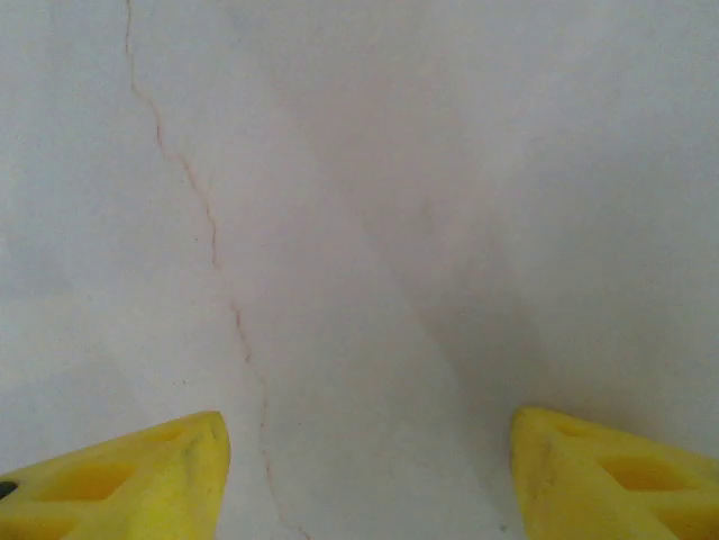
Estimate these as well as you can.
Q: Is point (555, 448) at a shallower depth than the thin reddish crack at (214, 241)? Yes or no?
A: yes
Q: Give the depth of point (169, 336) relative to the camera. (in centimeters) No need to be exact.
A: 13 cm
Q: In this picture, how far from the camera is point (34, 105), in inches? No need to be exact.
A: 6 in
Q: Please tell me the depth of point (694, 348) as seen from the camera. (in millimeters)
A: 77 mm
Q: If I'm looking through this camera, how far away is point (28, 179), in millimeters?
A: 153 mm
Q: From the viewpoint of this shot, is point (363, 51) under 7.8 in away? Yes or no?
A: yes
